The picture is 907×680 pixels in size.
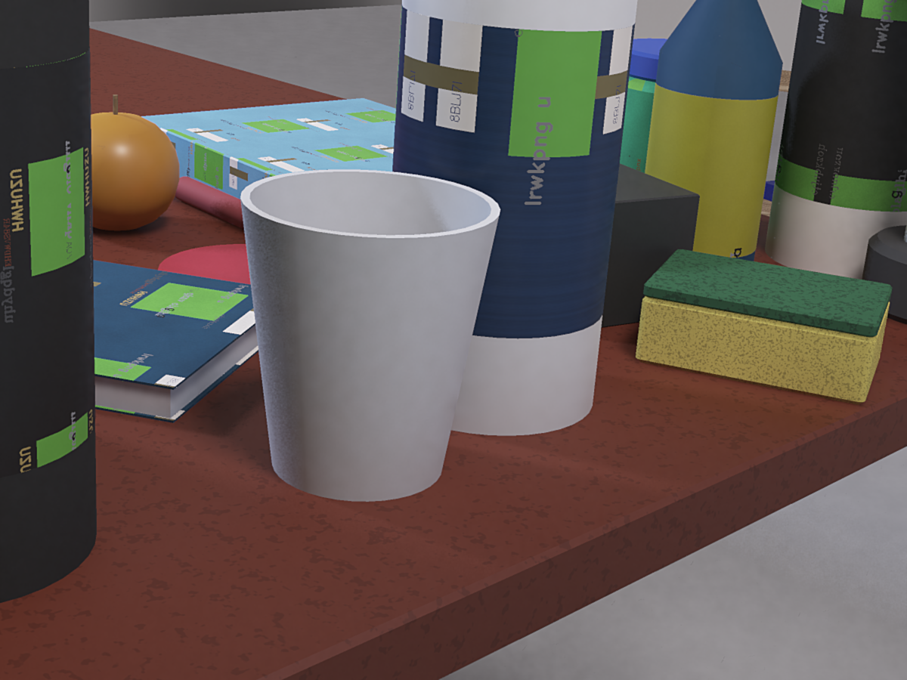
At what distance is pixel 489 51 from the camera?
516 mm

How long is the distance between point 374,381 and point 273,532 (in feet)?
0.194

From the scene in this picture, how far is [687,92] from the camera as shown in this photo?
73.9 centimetres

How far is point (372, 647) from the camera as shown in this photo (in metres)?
0.427

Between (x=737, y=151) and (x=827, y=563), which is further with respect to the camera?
(x=827, y=563)

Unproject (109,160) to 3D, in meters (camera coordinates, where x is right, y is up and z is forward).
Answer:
(-0.176, 0.092, 0.749)

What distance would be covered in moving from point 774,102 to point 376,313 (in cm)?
35.6

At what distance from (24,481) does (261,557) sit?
81 millimetres

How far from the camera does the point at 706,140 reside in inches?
29.20

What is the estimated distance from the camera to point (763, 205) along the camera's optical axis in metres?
2.682

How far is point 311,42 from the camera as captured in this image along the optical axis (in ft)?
18.297

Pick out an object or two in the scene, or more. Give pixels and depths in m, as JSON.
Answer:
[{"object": "sponge", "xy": [764, 325], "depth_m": 0.625}]

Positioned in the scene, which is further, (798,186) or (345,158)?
(345,158)

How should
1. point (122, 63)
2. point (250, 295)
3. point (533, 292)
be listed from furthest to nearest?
point (122, 63)
point (250, 295)
point (533, 292)

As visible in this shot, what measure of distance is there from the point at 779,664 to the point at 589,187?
1236mm

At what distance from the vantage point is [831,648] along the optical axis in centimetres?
170.0

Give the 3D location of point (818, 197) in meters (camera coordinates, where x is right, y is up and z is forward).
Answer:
(0.196, 0.077, 0.787)

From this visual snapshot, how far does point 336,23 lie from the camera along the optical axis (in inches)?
239.62
